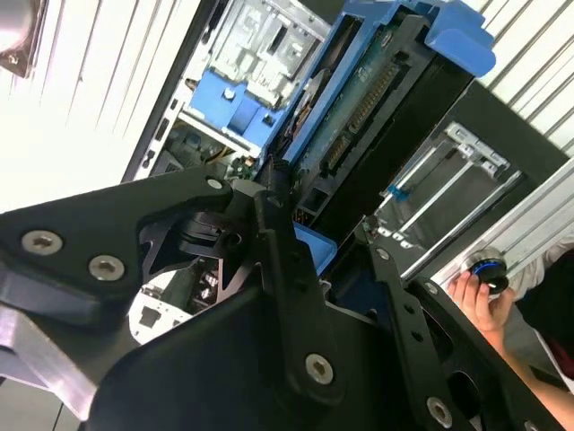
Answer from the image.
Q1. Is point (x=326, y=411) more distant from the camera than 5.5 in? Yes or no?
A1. No

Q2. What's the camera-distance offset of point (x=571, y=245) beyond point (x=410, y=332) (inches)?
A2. 29.7

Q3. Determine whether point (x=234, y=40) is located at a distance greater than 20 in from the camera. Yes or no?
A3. No

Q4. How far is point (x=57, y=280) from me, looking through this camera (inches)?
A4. 2.4

